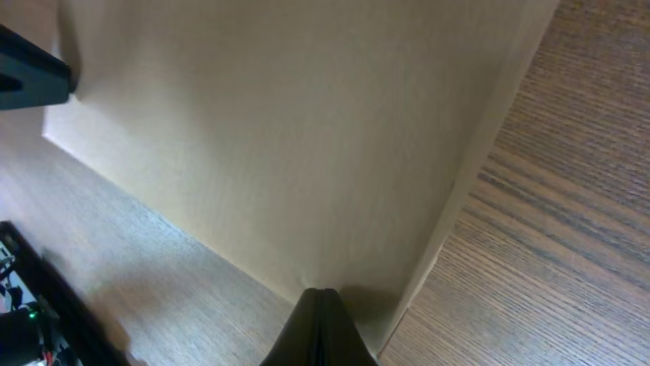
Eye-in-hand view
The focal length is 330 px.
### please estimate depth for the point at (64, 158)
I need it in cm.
~38.4 centimeters

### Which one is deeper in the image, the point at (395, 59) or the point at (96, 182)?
the point at (96, 182)

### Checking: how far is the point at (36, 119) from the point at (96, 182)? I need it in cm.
~15.6 centimeters

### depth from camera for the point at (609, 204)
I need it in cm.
~14.4 centimeters

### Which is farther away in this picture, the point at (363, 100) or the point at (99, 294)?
the point at (99, 294)

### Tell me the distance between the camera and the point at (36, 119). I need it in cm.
~41.4 centimeters

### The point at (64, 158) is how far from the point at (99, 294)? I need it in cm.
~16.4 centimeters

